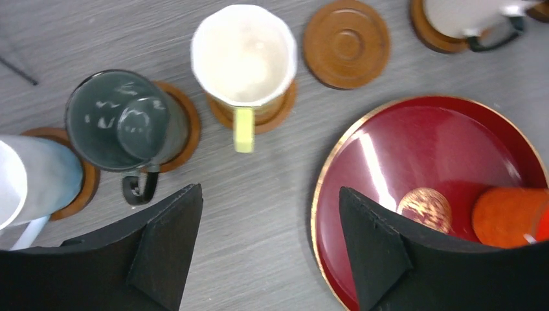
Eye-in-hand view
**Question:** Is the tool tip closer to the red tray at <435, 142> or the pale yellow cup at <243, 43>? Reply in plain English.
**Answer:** The pale yellow cup — that one's closer.

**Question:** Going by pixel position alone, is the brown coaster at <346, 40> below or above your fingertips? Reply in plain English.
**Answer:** The brown coaster at <346, 40> appears above the fingertips in the picture.

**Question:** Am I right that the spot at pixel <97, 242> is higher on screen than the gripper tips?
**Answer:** No.

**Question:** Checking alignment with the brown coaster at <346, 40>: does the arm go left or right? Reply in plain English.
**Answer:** It's right for the brown coaster at <346, 40>.

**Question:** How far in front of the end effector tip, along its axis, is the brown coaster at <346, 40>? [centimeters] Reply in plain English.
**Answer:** 24.9 centimeters from the fingertips.

